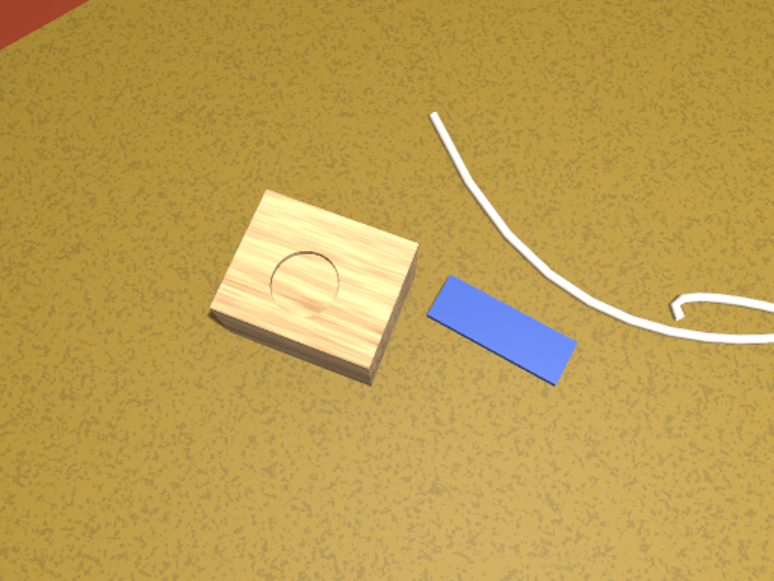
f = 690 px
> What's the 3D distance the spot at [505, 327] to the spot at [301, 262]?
10 centimetres
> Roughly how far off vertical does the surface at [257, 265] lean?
90°
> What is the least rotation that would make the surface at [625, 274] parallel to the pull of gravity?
90°
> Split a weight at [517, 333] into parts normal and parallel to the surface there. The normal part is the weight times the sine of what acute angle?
90°
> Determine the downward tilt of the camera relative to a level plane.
72°
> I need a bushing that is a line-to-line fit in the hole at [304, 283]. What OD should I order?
3 centimetres
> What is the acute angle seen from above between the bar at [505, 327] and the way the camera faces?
60°
